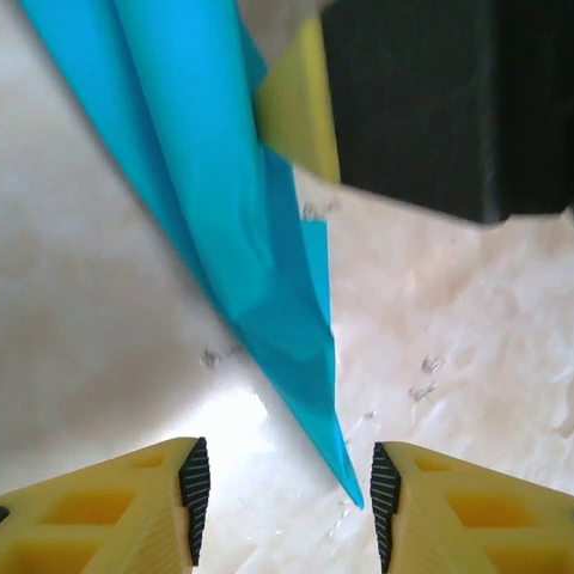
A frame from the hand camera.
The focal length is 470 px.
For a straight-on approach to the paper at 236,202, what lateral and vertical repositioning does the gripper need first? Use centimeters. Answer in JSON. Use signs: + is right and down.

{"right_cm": -1.4, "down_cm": -4.0}

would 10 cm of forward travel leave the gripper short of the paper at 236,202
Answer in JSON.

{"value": false}

